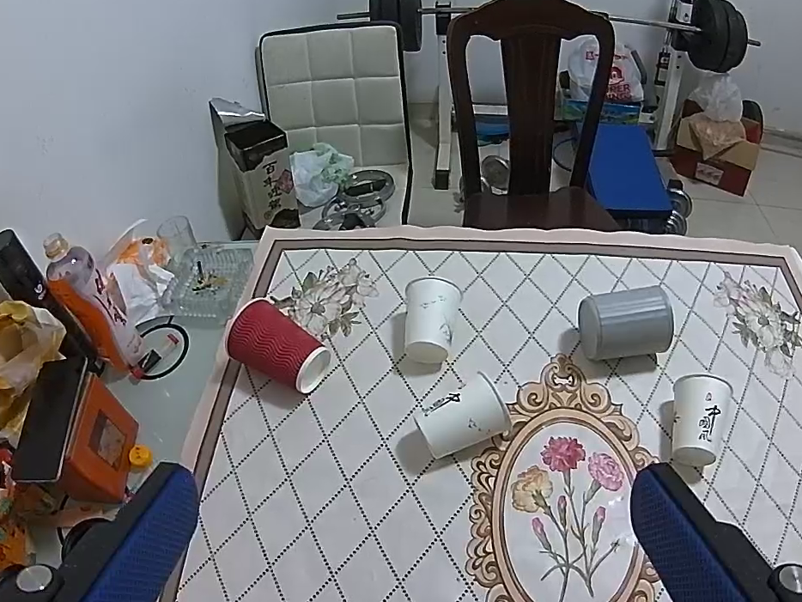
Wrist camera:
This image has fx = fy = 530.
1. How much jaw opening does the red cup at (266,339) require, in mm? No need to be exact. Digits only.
65
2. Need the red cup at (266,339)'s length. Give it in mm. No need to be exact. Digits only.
116
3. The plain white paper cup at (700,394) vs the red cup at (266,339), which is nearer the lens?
plain white paper cup
